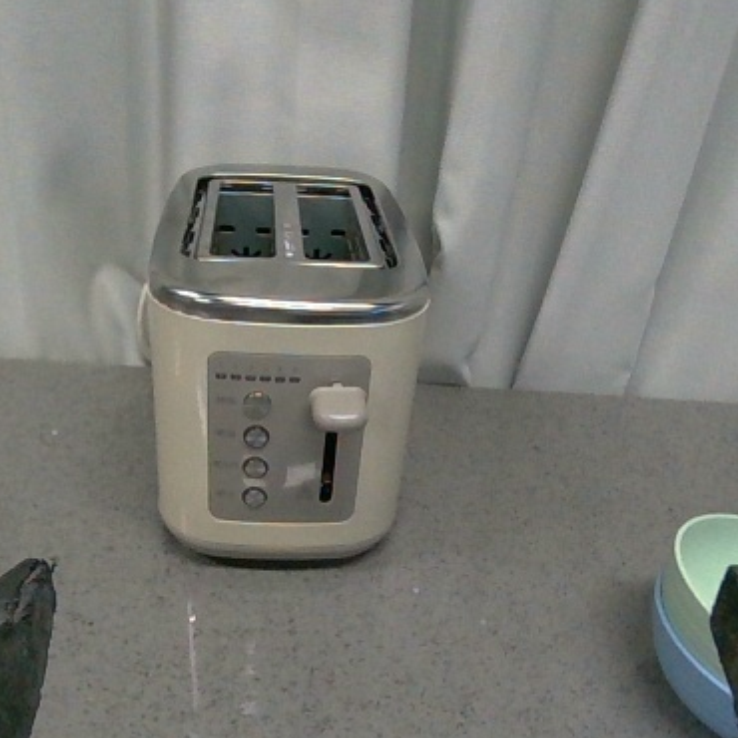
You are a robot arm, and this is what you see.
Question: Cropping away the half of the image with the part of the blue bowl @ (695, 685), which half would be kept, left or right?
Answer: left

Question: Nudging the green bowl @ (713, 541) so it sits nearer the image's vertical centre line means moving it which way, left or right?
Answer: left

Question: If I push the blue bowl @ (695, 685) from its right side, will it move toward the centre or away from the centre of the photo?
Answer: toward the centre

